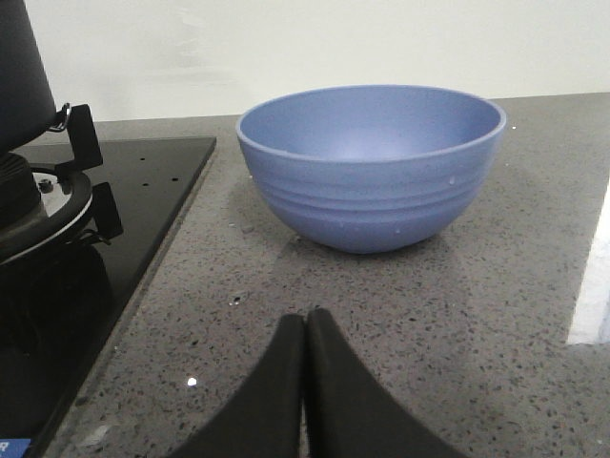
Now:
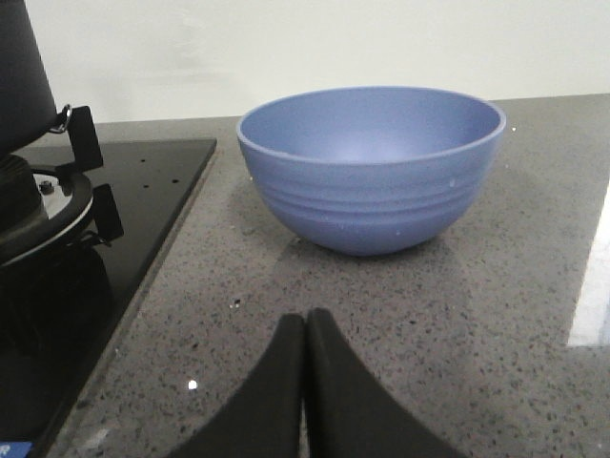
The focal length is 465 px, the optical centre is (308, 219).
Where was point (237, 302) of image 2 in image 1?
[237, 300]
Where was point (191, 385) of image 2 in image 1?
[190, 382]
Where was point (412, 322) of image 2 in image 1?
[411, 320]
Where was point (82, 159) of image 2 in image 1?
[81, 158]
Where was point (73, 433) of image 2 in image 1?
[72, 430]
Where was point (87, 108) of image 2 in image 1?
[86, 106]
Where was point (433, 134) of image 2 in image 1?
[432, 132]
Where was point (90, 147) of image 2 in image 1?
[89, 145]
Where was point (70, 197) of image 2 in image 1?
[69, 195]
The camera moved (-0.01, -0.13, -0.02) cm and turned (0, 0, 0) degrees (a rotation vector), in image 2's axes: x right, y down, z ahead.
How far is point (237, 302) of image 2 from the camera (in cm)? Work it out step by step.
Match in image 1: (237, 300)
Lens distortion: small
Without the rotation = (237, 300) rotated by (0, 0, 0) degrees = (237, 300)
Parallax in y = 300 - 302 = -2 px, too small to triangulate
Depth: about 24.1 cm
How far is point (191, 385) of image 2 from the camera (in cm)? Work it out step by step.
Match in image 1: (190, 382)
Lens distortion: small
Without the rotation = (190, 382) rotated by (0, 0, 0) degrees = (190, 382)
Parallax in y = 382 - 385 = -3 px, too small to triangulate
Depth: about 19.4 cm
